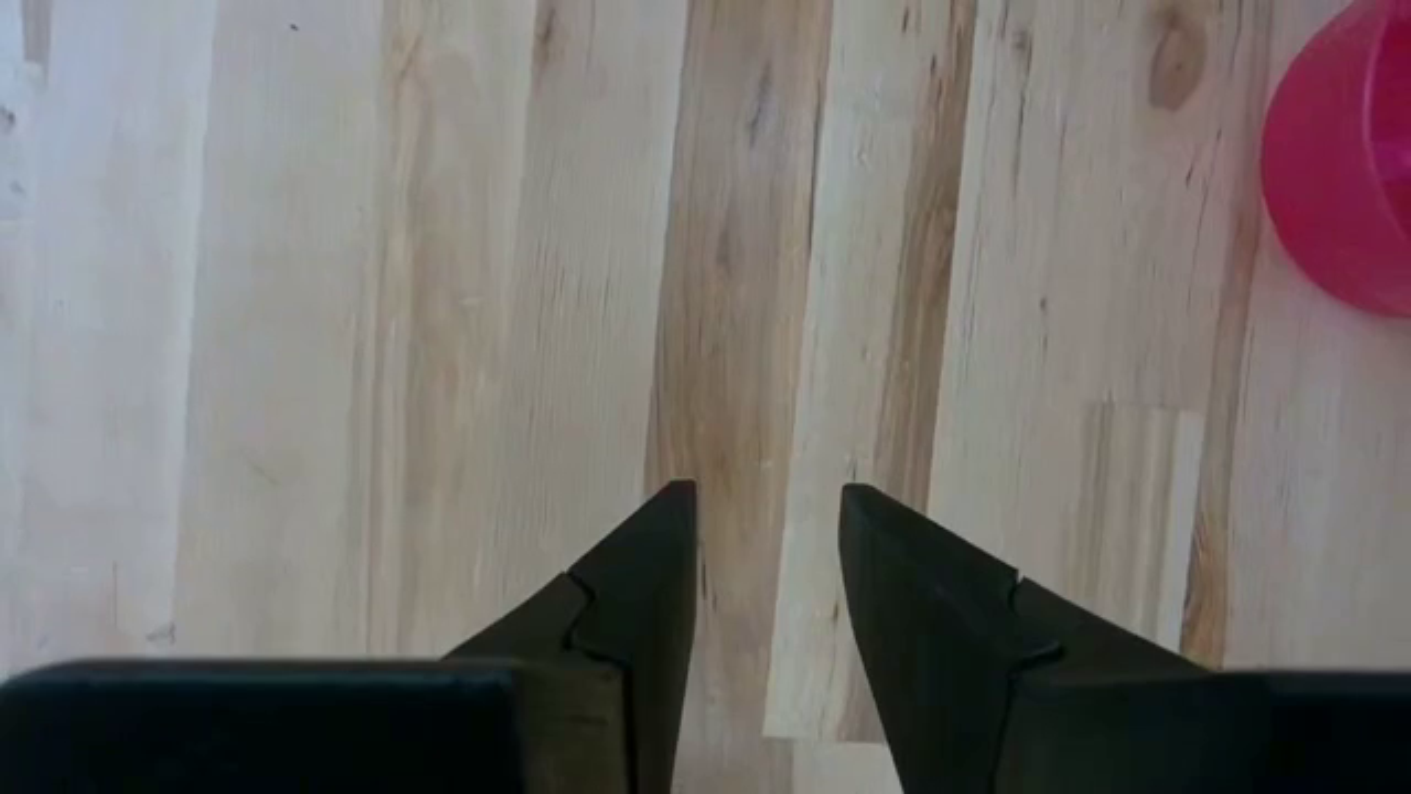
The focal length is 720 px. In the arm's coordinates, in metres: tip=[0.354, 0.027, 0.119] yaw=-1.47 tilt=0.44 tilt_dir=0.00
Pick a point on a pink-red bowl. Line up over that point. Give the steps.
Pink-red bowl: at (1345, 155)
Spot straight below the gripper: (729, 500)
Offset right in the image ≈ 0.161 m
Offset up in the image ≈ 0.091 m
Image right, in the arm's axes = (cos(yaw), sin(yaw)) = (cos(-1.47), sin(-1.47)) = (0.101, -0.995)
Image up, in the arm's axes = (-sin(yaw), cos(yaw)) = (0.995, 0.101)
Move = offset right × image right + offset up × image up = 0.161 × (0.101, -0.995) + 0.091 × (0.995, 0.101) = (0.107, -0.151) m
New position = tip + move = (0.354, 0.027) + (0.107, -0.151) = (0.461, -0.124) m
Distance to move = √(0.107² + (-0.151)²) = 0.185 m
Lined up already (within 0.02 m)? 0.185 ≥ 0.02, so no
